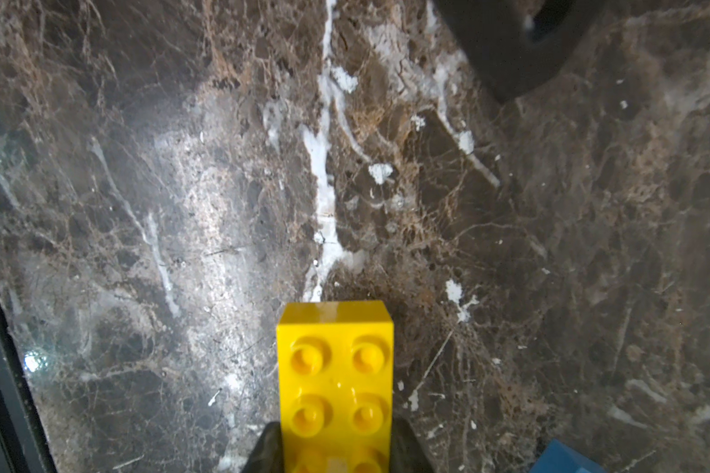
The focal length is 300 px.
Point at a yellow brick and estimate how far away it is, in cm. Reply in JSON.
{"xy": [336, 338], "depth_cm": 8.2}
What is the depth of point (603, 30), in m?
0.128
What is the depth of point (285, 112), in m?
0.132
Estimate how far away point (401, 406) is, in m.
0.155
